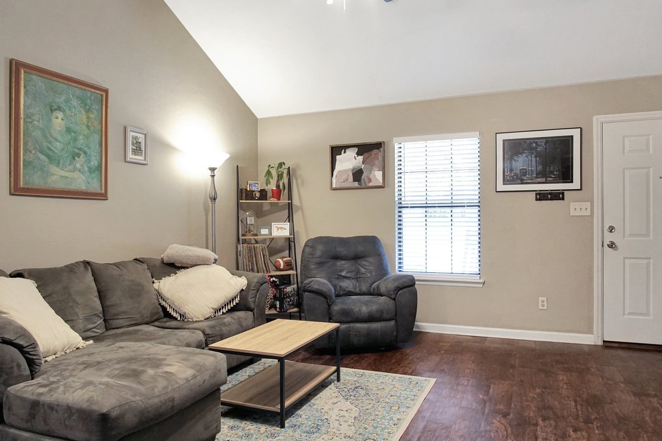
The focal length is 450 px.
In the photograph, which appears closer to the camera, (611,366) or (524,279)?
(611,366)

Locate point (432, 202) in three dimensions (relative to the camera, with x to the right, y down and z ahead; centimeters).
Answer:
(104, -18, 448)

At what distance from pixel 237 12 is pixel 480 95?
2.34 m

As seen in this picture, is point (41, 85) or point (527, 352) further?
point (527, 352)

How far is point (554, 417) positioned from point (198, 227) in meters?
3.25

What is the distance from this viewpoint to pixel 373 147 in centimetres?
467

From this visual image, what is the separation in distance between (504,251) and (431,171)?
3.49 feet

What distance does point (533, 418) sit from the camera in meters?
2.42

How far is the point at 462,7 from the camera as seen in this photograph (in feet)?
11.2

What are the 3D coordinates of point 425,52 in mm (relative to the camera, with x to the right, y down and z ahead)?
(847, -1495, 3931)

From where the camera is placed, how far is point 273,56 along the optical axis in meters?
4.28

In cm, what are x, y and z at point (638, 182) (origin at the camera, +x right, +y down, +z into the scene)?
(267, -33, 373)

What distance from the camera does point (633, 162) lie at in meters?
3.74

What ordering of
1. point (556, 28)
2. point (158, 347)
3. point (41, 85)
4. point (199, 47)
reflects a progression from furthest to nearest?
point (199, 47)
point (556, 28)
point (41, 85)
point (158, 347)

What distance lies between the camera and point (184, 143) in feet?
13.5

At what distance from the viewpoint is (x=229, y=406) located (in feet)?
8.39

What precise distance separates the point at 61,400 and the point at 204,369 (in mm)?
572

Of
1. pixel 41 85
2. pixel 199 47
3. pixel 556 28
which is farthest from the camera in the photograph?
pixel 199 47

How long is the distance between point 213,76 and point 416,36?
202 centimetres

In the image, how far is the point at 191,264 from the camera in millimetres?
3518

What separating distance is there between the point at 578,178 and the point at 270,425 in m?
3.28

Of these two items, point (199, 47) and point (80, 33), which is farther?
point (199, 47)

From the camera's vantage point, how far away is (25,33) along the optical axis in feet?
9.30
